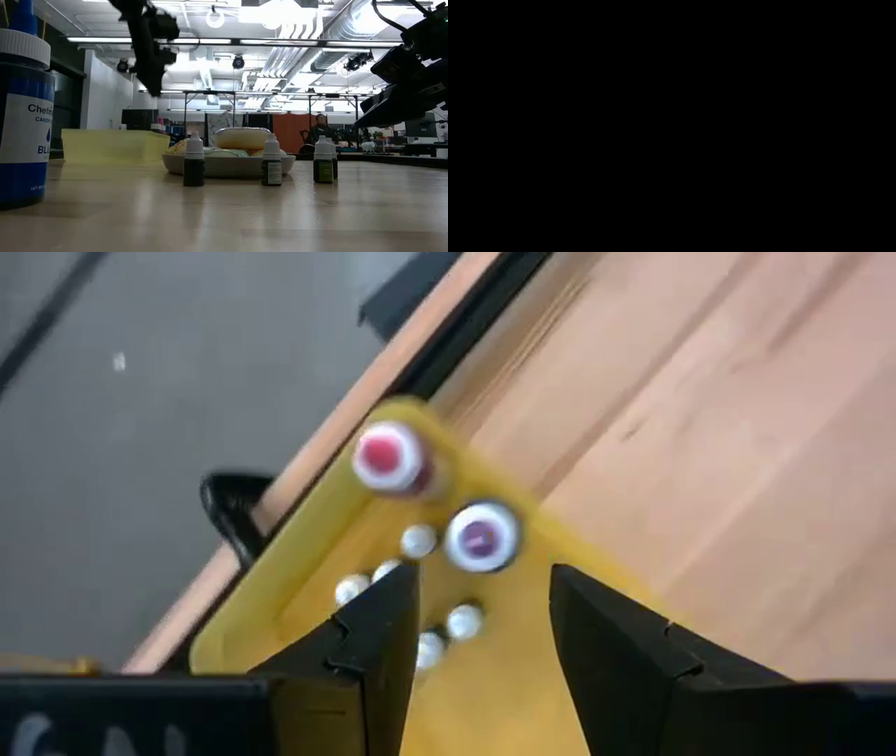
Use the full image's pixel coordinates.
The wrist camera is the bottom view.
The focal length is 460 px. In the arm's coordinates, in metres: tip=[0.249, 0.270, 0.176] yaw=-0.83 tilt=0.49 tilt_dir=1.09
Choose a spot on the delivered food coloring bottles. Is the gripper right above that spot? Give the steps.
Delivered food coloring bottles: at (422, 537)
Going straight down, the gripper lands at: (520, 568)
Gap right in the image: about -0.052 m
Gap up in the image: about 0.019 m
Image right, in the arm's axes = (cos(yaw), sin(yaw)) = (cos(-0.83), sin(-0.83)) = (0.675, -0.738)
Image up, in the arm's axes = (-sin(yaw), cos(yaw)) = (0.738, 0.675)
Move = gap right * image right + gap up * image up = -0.052 * (0.675, -0.738) + 0.019 * (0.738, 0.675) = (-0.021, 0.051) m
Goal = tip + move = (0.249, 0.270) + (-0.021, 0.051) = (0.228, 0.321) m
Length of the move = sqrt((-0.021)^2 + 0.051^2) = 0.055 m
Lined up (within 0.02 m)? 0.055 >= 0.02, so no
